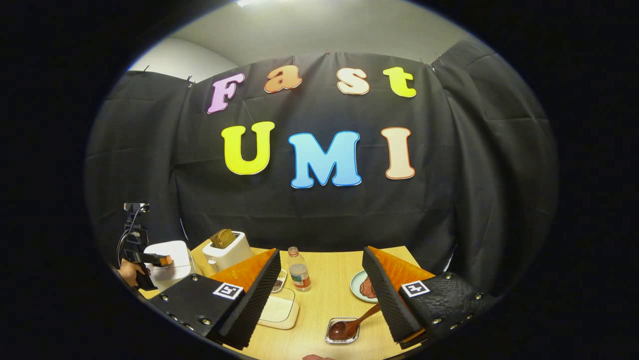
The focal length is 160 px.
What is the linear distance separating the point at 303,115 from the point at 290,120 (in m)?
0.072

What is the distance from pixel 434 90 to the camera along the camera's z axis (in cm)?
72.0

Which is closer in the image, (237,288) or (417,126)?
(237,288)

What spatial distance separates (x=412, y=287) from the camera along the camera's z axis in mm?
61

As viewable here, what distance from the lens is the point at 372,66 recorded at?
0.754m

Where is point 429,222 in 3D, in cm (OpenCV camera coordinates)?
(62.4, 26.2, 75.5)

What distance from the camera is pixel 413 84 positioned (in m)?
0.742

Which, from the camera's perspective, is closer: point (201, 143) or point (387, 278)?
point (387, 278)

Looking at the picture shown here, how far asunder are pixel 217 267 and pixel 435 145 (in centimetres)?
126.1

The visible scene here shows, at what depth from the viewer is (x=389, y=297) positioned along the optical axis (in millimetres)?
64

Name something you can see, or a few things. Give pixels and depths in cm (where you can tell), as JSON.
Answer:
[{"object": "wooden worktop", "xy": [329, 294], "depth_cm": 43.5}, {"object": "small clear dish", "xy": [355, 337]}, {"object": "bottle", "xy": [298, 269], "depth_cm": 43.5}, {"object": "pale flat container", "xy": [279, 312]}, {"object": "plate", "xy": [356, 288], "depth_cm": 44.7}]

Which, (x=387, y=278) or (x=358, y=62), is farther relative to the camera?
(x=358, y=62)

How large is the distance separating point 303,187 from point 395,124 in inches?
24.71

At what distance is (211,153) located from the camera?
79.5 cm

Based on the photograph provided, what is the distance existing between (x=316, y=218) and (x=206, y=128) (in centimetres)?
92.1

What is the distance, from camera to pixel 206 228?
824 mm

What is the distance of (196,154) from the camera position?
0.777m

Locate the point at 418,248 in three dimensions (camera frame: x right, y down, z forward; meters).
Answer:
(0.572, 0.440, 0.758)
